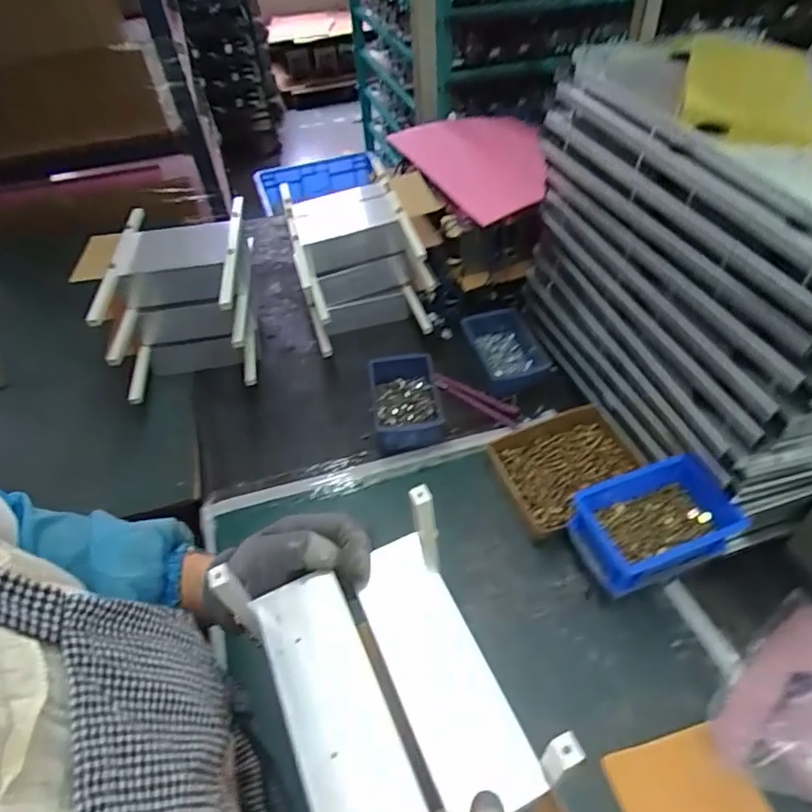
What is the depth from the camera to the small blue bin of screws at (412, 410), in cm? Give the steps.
Edges: (396, 356), (412, 450)
Actual size across the line of sight ≈ 13.7 cm
Size in pixels = √((412 − 396)² + (450 − 356)²) = 95 px
Focal length ≈ 540 px
Depth = focal length × actual size / size in pixels = 540 × 13.7 / 95 = 77.9 cm
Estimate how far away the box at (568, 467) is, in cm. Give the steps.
Edges: (512, 501), (622, 439)
Actual size across the line of sight ≈ 15.9 cm
Size in pixels = √((622 − 512)² + (501 − 439)²) = 126 px
Depth = focal length × actual size / size in pixels = 540 × 15.9 / 126 = 68.1 cm
